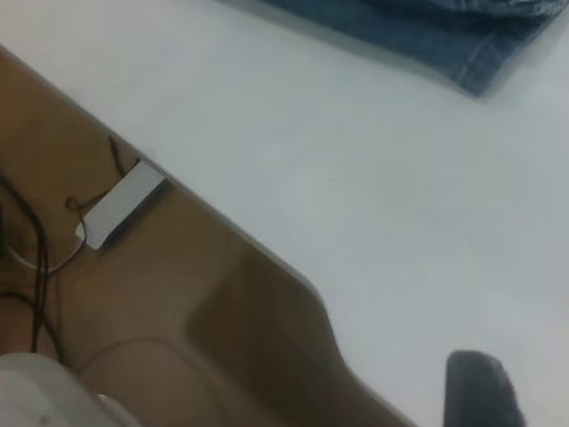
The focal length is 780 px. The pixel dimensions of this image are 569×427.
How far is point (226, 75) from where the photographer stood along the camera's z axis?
19.52 inches

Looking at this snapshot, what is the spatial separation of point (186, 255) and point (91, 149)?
33.1cm

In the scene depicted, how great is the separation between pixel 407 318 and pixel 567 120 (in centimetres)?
15.1

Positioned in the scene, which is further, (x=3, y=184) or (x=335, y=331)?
(x=3, y=184)

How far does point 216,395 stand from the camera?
4.614 ft

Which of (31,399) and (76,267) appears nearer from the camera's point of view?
(31,399)

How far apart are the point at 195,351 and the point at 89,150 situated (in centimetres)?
50.2

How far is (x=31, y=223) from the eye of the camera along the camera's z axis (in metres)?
1.614

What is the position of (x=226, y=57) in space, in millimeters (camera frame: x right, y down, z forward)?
(-37, -99, 501)

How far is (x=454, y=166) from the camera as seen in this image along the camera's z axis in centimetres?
44.7

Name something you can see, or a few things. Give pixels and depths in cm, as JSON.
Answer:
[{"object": "small white box", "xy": [126, 201], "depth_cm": 156.7}]

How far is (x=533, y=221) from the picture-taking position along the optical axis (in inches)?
16.79

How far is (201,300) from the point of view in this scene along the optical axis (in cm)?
148.6

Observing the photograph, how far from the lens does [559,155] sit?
44.1cm

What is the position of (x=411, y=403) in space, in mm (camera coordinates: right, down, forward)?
(64, 95, 396)

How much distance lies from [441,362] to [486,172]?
0.113 metres

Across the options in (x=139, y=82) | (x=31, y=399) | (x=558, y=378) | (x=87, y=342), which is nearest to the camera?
(x=558, y=378)

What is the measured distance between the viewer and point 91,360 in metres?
1.470
